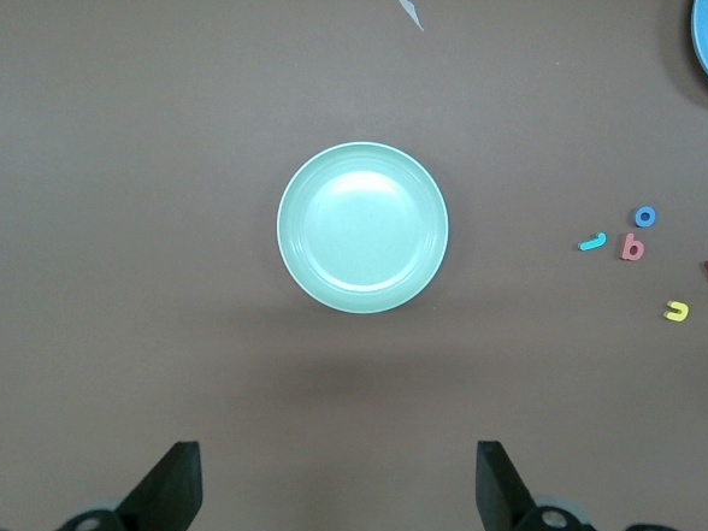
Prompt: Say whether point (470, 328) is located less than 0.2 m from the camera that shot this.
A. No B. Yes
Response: A. No

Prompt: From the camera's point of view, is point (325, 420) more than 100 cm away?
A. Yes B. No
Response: B. No

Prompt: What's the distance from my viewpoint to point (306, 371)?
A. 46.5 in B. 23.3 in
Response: B. 23.3 in

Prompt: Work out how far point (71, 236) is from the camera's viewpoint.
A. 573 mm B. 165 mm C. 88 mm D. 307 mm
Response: A. 573 mm

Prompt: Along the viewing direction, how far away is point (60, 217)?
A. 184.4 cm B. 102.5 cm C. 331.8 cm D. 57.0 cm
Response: D. 57.0 cm

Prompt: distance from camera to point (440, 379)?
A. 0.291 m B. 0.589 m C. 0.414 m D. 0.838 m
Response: B. 0.589 m

